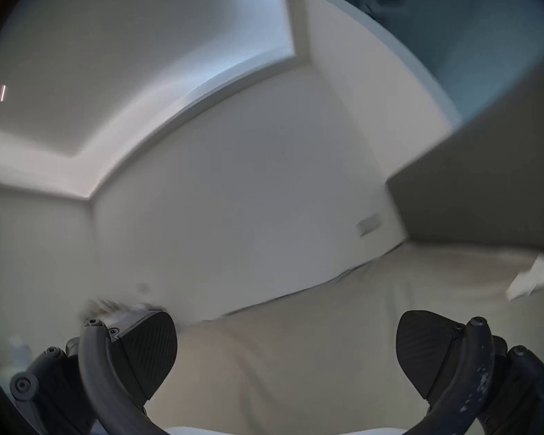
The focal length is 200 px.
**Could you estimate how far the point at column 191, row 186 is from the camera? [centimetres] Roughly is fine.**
166

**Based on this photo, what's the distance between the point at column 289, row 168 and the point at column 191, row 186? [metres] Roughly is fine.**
0.88

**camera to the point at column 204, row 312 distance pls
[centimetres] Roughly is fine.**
156

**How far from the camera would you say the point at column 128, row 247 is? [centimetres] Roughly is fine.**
178

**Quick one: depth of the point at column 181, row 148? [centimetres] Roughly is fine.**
173

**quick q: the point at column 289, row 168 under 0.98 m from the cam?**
No

